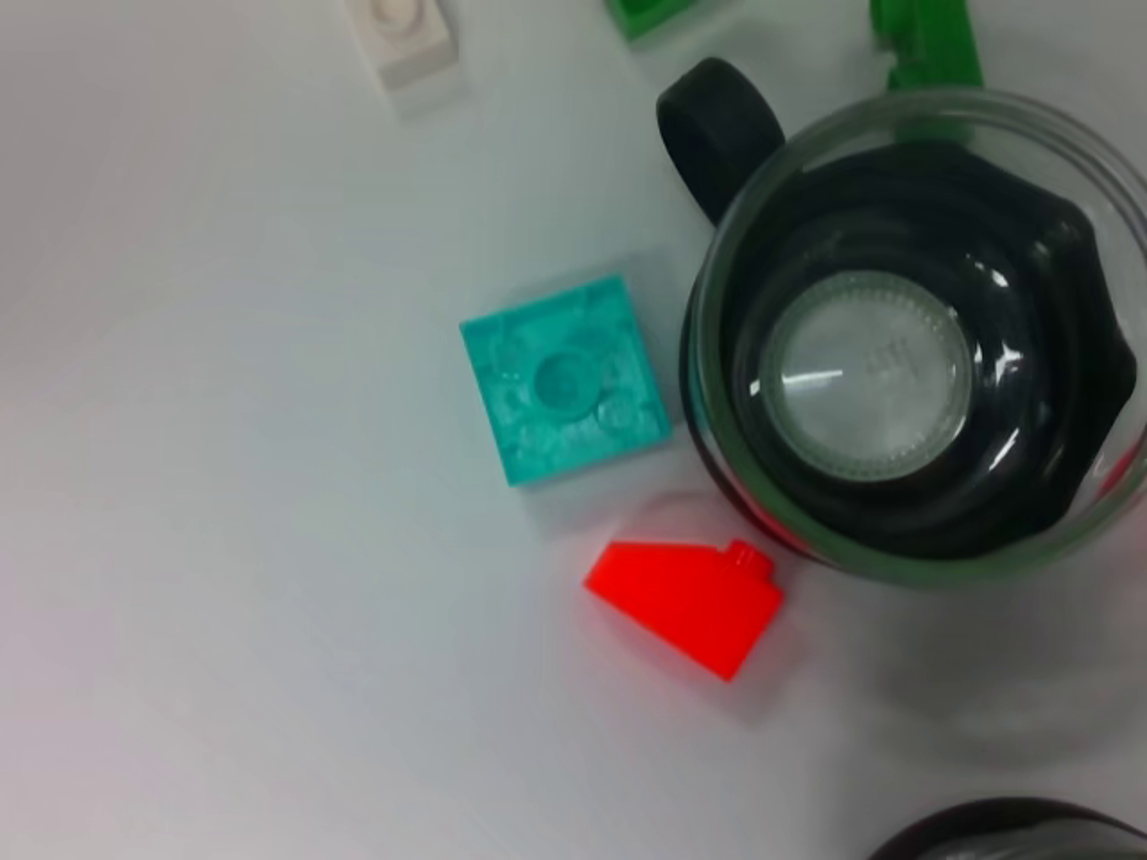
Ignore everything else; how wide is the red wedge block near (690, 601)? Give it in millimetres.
Approximately 20mm.
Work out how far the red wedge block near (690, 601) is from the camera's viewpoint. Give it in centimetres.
Approximately 20.4cm.
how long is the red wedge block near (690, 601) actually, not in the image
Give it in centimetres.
Approximately 3.0cm.
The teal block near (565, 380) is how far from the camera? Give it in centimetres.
Approximately 20.9cm.
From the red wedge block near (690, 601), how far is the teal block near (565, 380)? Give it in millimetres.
Approximately 48mm.
